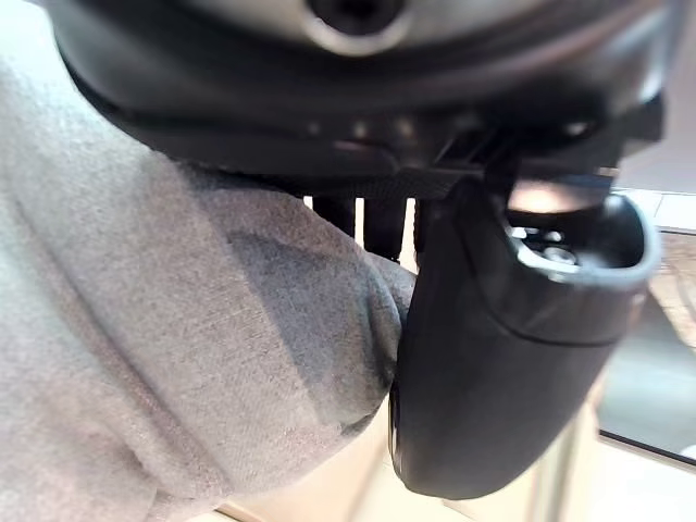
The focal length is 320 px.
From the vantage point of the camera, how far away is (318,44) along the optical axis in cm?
4.0

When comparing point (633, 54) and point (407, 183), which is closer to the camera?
point (633, 54)

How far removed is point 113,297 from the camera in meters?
0.061

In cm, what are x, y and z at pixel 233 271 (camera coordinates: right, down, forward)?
(-2.5, -0.1, 6.3)

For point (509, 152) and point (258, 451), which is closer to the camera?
point (509, 152)

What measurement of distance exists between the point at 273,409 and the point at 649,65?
0.084 meters

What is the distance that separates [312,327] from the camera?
0.069m

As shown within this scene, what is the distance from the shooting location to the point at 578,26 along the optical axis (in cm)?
3.7

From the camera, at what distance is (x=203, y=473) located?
0.237 feet

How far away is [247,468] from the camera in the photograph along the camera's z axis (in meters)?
0.075

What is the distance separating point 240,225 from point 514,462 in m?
0.073

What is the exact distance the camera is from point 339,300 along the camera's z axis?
0.071m

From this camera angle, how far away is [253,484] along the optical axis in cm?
7.8

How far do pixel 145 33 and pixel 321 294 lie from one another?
0.158ft

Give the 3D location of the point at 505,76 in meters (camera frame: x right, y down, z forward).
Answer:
(0.019, -0.026, 0.042)

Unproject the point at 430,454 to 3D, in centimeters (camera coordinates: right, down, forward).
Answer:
(1.5, 3.8, 7.0)

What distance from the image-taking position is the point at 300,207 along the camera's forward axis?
67 mm

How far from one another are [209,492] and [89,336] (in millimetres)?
43

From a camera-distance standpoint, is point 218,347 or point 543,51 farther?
point 218,347

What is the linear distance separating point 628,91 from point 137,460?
0.357ft

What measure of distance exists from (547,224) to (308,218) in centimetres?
4.5
